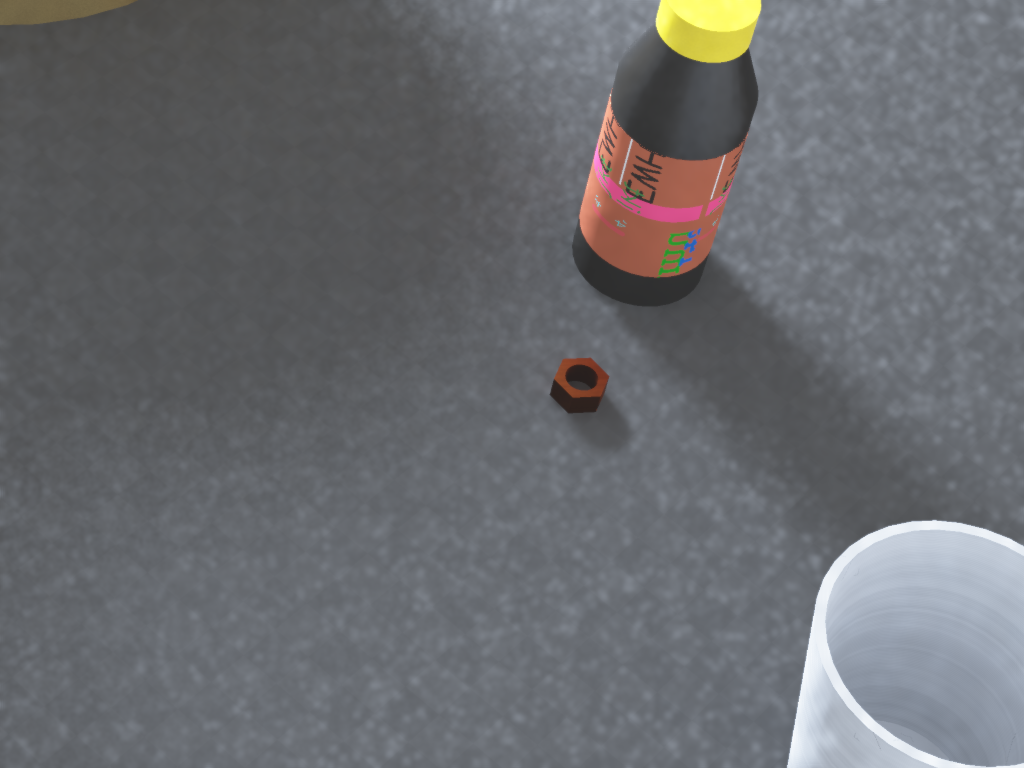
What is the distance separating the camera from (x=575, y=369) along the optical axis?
0.835 metres

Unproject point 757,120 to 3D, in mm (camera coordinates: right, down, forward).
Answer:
(88, -95, 931)

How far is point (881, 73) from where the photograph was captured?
0.958 metres

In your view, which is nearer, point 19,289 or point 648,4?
point 19,289

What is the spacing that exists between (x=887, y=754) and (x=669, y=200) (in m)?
0.223

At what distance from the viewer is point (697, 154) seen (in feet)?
2.658

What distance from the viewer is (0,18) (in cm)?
89.9

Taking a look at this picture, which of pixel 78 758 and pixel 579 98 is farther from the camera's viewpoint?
pixel 579 98

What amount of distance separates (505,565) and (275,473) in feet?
0.252

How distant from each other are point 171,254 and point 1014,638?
30.2 centimetres

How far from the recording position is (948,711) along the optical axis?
0.758m

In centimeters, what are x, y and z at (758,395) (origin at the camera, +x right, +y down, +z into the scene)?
(8.1, 0.4, 84.9)

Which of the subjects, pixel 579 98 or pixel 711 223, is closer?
pixel 711 223

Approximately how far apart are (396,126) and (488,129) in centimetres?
3.3

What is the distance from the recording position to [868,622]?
2.416 ft

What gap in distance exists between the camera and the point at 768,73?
948 millimetres

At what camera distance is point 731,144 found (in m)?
0.814
